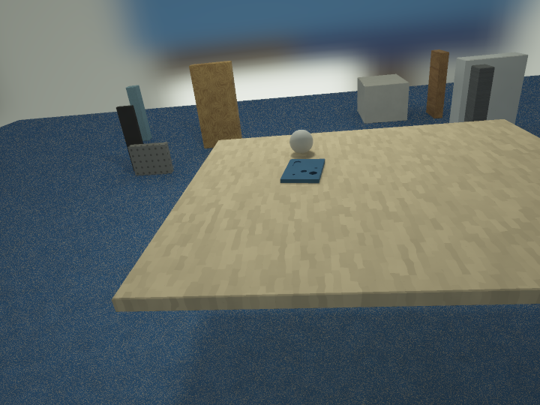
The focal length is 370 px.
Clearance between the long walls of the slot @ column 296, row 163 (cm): 2.0 cm
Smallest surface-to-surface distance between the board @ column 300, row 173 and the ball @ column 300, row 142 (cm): 5.1 cm
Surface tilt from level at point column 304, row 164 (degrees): 1°
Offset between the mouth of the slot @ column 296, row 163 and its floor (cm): 0.3 cm
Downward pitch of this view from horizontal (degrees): 26°
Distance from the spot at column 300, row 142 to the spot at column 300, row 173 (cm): 16.4 cm
